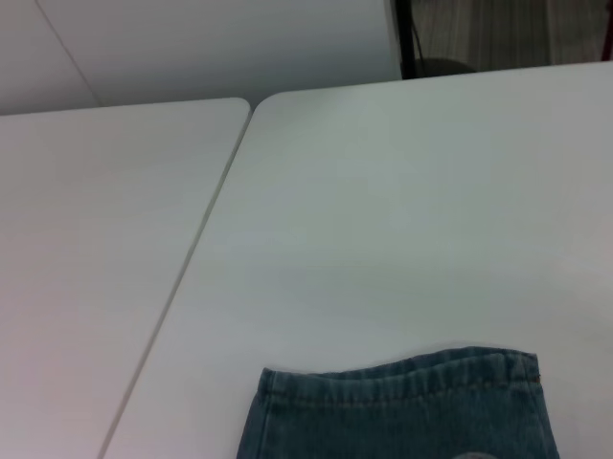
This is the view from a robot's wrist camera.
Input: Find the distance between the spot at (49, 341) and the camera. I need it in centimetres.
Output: 50.3cm
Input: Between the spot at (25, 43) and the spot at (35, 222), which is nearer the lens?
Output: the spot at (35, 222)
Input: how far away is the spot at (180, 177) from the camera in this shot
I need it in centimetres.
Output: 60.6cm
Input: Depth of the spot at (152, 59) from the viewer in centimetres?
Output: 72.0cm
